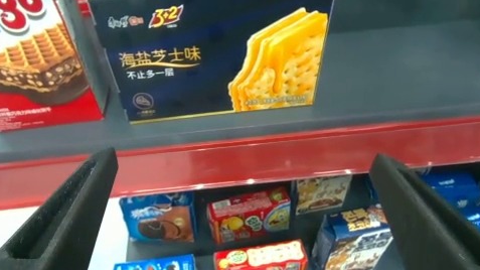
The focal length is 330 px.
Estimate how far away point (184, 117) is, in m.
0.266
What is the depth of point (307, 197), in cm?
58.5
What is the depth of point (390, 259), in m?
0.578
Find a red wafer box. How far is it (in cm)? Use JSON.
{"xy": [6, 50], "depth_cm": 22.5}
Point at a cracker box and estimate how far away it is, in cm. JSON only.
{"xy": [213, 55], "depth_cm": 22.9}
